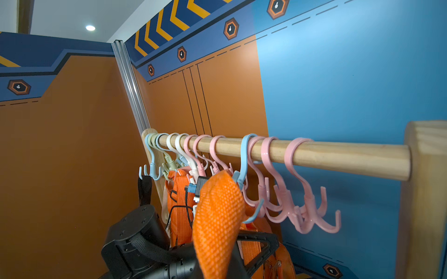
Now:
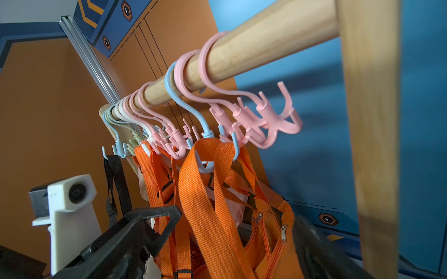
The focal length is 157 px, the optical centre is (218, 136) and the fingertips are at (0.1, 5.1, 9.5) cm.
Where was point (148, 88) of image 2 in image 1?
[220, 142]
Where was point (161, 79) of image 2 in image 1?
[239, 142]
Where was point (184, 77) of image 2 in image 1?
[269, 154]
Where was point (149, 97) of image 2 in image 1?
[221, 150]
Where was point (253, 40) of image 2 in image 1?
[344, 162]
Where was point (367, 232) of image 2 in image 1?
out of view
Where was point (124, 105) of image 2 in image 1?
[185, 143]
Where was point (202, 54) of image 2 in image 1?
[291, 148]
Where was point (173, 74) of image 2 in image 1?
[254, 146]
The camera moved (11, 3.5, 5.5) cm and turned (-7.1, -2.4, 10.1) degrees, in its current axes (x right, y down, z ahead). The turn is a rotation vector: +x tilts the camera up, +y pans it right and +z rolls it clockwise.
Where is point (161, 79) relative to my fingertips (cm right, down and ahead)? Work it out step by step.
In image 1: (239, 142)
Lens distortion: small
Corrected for the turn = (239, 142) rotated by (7.1, 2.4, -10.1) degrees = (245, 118)
Shift in x = 245 - 161 = 84 px
Pixels from centre = 245 - 218 = 27 px
Depth = (focal length × move right - pixels from centre × move ahead) / shift = (157 × 11 - 27 × 5.5) / 84 = (1727 - 148.5) / 84 = 1578.5 / 84 = 18.8 cm
Right of the camera ≈ -6.8 cm
Down from the camera ≈ -6.4 cm
Offset = (right, down, depth) - fingertips = (-6.8, -6.4, 18.8) - (0.1, 5.1, 9.5) = (-6.9, -11.5, 9.3) cm
If I closed now, would that point be between the fingertips? no
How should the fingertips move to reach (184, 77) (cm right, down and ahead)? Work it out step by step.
In image 1: (269, 154)
Lens distortion: small
Corrected for the turn = (269, 154) rotated by (7.1, 2.4, -10.1) degrees = (277, 125)
Shift in x = 277 - 184 = 93 px
Pixels from centre = 277 - 218 = 59 px
Depth = (focal length × move right - pixels from centre × move ahead) / shift = (157 × 11 - 59 × 5.5) / 93 = (1727 - 324.5) / 93 = 1402.5 / 93 = 15.1 cm
Right of the camera ≈ -3.3 cm
Down from the camera ≈ -5.4 cm
Offset = (right, down, depth) - fingertips = (-3.3, -5.4, 15.1) - (0.1, 5.1, 9.5) = (-3.4, -10.5, 5.6) cm
If I closed now, would that point be between the fingertips? no
